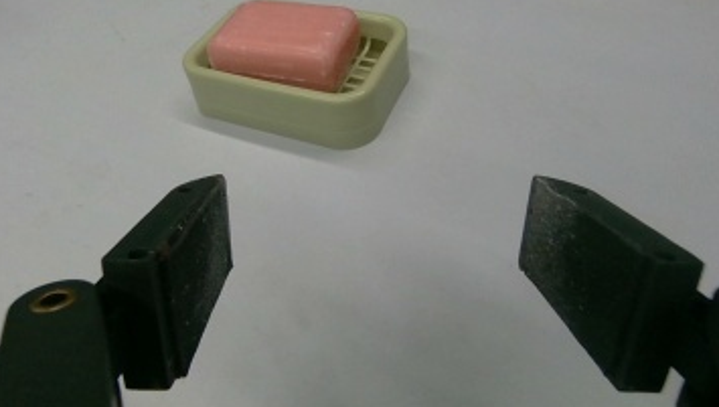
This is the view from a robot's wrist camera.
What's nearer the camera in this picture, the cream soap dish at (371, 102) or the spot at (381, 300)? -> the spot at (381, 300)
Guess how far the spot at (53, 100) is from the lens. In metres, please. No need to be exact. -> Approximately 0.29 metres.
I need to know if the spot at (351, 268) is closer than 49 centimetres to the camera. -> yes
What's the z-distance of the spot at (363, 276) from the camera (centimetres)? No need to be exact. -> I'd say 20 centimetres.
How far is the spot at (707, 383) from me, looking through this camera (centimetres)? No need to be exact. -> Somewhere near 7 centimetres.
